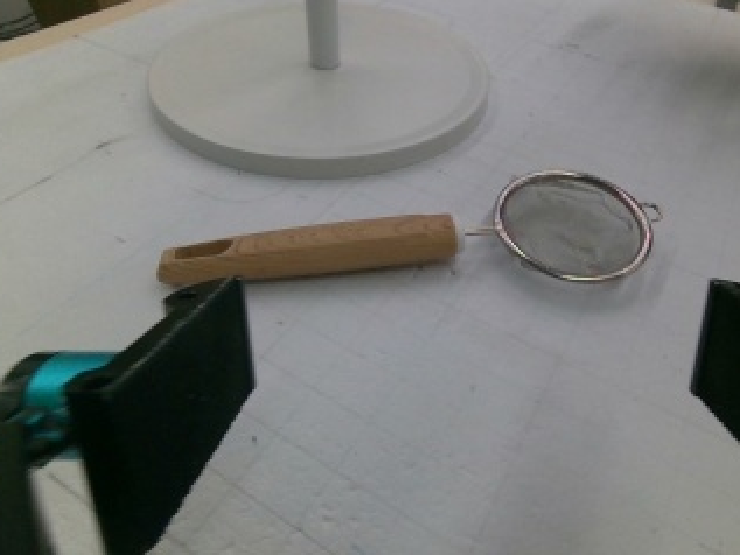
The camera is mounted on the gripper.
Q1. How wide does the hand have to open to take the wooden handle?
A1. About 2 centimetres

Q2. Actual length of the wooden handle, please.
A2. About 12 centimetres

Q3. what depth is the wooden handle at
A3. About 21 centimetres

